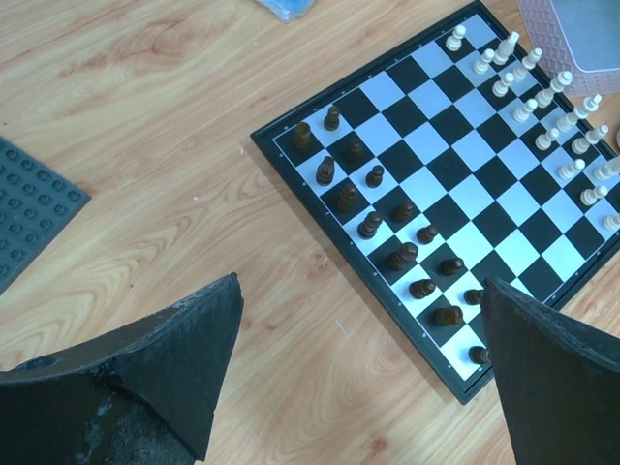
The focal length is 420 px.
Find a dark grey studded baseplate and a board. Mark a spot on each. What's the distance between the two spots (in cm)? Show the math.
Dark grey studded baseplate: at (39, 201), depth ≈ 35.7 cm
Board: at (464, 164), depth ≈ 42.8 cm
Gap in the image plane ≈ 38.5 cm
Depth gap = 42.8 - 35.7 = 7.1 cm
Straight-line distance = sqrt(gap in the image plane^2 + depth gap^2) = sqrt(38.5^2 + 7.1^2) = 39.1 cm
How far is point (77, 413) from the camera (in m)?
0.063
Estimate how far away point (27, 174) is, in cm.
36.3
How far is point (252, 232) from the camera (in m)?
0.395
